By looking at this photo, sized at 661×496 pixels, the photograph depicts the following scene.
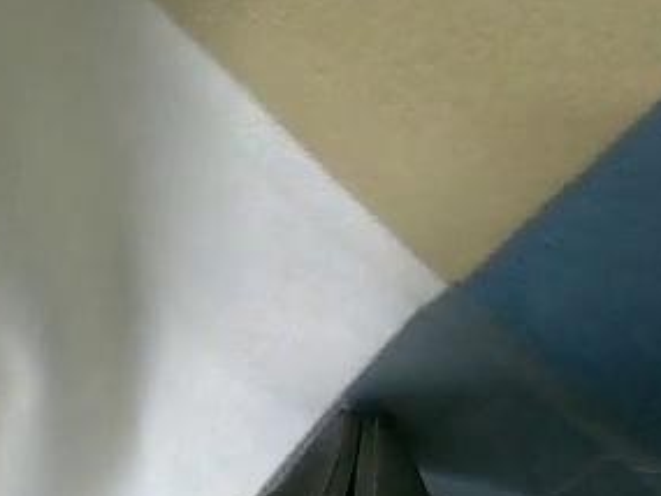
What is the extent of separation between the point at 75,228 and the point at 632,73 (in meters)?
0.094

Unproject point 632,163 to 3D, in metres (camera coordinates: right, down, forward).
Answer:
(0.036, -0.010, 0.108)

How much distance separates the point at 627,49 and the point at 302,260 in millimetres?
57

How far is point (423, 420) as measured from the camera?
13.9 cm

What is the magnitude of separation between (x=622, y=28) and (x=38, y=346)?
0.373 feet

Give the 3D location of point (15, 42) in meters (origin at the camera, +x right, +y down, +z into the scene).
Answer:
(-0.048, -0.031, 0.145)

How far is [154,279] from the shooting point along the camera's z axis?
0.154 metres

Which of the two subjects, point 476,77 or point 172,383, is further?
point 172,383

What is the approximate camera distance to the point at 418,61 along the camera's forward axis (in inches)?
4.51

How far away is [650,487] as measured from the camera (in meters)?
0.126

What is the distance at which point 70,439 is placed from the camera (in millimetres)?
172

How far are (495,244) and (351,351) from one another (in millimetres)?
32

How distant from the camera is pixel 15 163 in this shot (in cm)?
15.3

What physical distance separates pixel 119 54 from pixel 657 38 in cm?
7.7

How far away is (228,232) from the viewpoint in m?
0.143

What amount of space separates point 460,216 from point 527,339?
19mm

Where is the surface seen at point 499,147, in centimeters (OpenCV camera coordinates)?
(2.1, -1.2, 11.4)

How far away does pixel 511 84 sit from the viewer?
4.34 inches

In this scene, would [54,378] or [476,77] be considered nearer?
[476,77]

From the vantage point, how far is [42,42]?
0.470 ft

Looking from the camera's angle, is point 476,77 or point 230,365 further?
point 230,365
